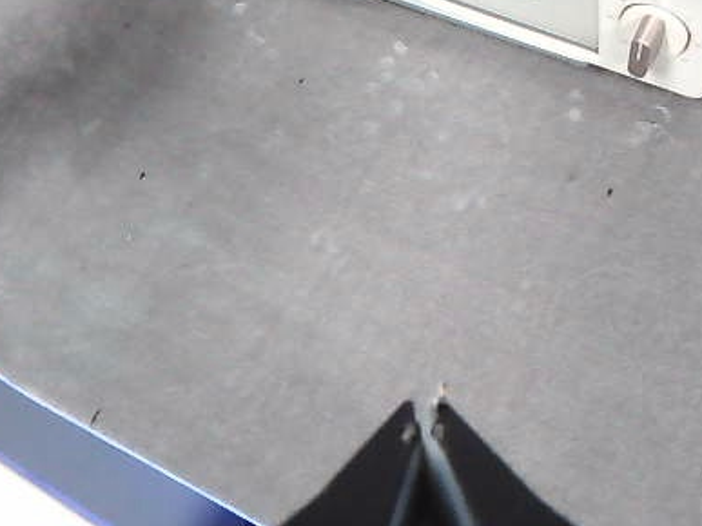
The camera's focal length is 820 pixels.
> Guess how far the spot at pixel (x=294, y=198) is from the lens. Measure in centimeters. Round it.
approx. 52 cm
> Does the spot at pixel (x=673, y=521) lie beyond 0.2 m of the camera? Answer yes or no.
yes
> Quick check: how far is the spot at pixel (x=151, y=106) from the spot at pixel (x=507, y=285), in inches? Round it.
approx. 11 in
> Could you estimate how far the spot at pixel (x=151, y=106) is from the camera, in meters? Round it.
approx. 0.58 m
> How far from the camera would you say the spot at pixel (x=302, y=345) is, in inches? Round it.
approx. 19 in
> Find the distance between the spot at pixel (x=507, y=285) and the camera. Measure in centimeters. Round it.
approx. 46 cm
